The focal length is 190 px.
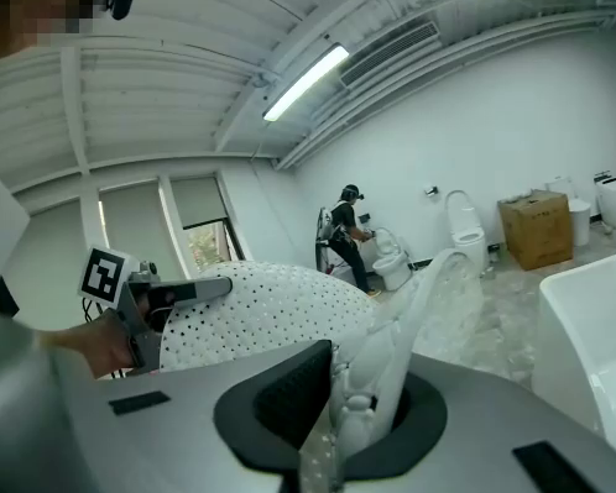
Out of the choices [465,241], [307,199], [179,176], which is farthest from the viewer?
[307,199]

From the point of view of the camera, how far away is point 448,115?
69.98 inches

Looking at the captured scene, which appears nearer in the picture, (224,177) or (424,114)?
(424,114)

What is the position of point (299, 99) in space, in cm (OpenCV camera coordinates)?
(-16.5, -207.2, 225.5)

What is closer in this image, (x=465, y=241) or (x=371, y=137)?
(x=465, y=241)

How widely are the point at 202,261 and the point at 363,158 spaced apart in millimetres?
2898

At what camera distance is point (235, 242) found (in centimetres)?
292.9

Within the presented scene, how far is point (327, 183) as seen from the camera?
334.5cm

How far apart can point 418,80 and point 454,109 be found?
642mm

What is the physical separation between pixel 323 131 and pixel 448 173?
193.8cm

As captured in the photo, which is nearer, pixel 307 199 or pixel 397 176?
pixel 397 176

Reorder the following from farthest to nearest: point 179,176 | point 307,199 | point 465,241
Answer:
point 307,199 → point 179,176 → point 465,241

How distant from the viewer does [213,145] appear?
8.066 ft

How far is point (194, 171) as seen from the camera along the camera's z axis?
8.135ft

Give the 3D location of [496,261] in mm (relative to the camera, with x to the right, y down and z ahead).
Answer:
(2268, 185, 1603)

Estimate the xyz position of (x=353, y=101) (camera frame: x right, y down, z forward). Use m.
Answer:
(0.564, -1.984, 2.126)

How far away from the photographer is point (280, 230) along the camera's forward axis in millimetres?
3232

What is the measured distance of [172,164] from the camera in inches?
88.80

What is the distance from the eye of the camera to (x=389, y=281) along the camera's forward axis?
2365 mm

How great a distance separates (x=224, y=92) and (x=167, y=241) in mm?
1915

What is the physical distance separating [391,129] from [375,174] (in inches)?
29.46

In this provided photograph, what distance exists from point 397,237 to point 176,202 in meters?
3.346

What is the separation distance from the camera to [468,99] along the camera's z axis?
1526 mm
